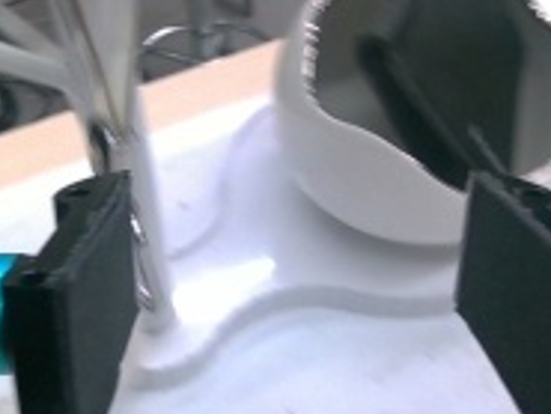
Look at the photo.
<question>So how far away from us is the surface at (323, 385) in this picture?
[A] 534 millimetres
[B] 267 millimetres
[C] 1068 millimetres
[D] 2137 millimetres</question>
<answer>B</answer>
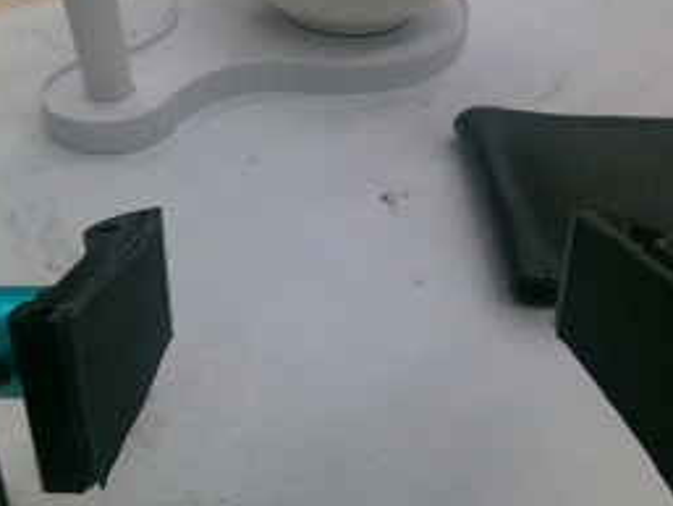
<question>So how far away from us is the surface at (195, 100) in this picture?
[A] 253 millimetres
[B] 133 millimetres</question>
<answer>A</answer>
